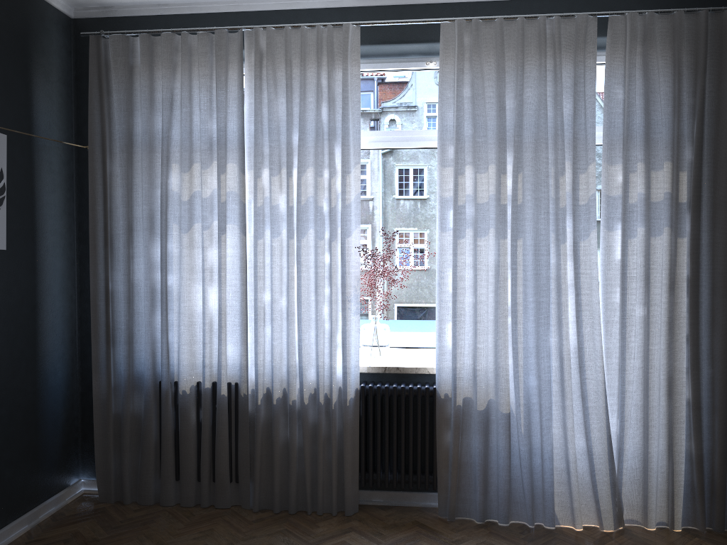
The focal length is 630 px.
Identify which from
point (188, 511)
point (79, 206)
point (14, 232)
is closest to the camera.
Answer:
point (14, 232)

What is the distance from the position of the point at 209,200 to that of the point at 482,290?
5.39 feet

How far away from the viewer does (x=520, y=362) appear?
3.44 m

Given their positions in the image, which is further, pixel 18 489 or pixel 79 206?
pixel 79 206

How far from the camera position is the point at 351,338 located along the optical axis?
3.56 metres

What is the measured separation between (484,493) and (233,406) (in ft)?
4.98

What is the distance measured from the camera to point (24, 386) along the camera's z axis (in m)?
3.43

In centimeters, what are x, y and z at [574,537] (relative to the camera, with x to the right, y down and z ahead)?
(111, 134, 332)

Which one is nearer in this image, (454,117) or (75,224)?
(454,117)

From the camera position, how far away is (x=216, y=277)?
146 inches

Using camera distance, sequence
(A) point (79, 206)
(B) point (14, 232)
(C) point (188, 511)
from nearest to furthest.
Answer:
1. (B) point (14, 232)
2. (C) point (188, 511)
3. (A) point (79, 206)

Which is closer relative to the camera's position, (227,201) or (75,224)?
(227,201)

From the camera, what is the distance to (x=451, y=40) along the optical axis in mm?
3466

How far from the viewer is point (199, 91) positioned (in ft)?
11.9

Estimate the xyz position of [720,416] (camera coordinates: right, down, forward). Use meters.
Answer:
(1.90, 0.72, 3.35)

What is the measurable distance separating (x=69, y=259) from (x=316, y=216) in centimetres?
158

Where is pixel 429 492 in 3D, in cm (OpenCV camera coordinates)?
(39, 125, 374)

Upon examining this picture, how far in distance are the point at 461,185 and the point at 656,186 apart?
3.36 ft

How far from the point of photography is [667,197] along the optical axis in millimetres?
3385

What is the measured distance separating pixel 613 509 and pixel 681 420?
1.98 feet

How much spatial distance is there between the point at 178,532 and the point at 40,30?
9.50 ft

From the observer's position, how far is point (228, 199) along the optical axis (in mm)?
3663

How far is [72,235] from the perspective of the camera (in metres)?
3.89
